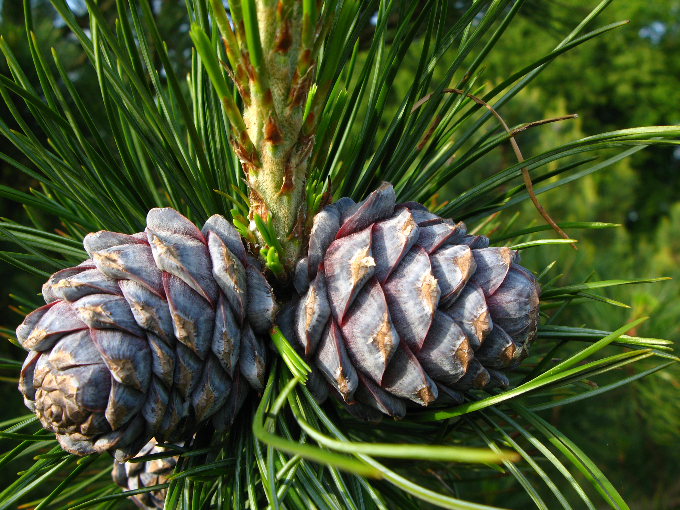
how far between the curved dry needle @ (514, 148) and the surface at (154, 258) 9.8cm
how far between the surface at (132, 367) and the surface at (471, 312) 7.4cm
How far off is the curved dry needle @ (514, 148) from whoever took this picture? 15.2cm
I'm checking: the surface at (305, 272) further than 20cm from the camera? no
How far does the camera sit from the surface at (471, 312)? 12.8cm
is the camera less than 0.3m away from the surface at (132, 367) yes
